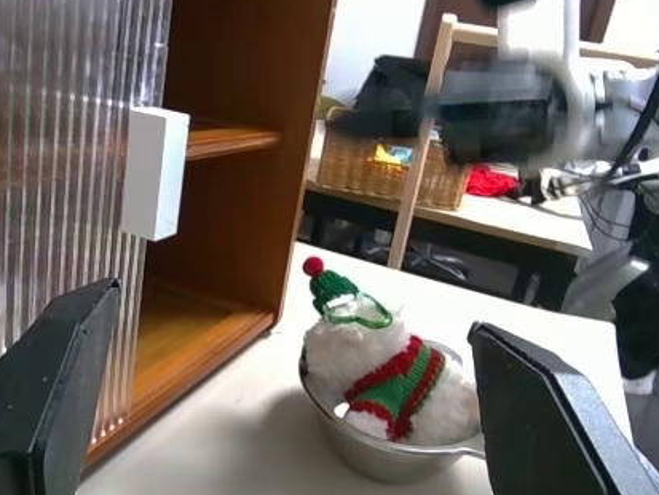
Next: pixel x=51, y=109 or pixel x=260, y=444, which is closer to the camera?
pixel x=51, y=109
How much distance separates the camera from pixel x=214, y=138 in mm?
371 mm
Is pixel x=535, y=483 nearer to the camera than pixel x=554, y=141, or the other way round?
pixel x=535, y=483
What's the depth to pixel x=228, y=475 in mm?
355 mm
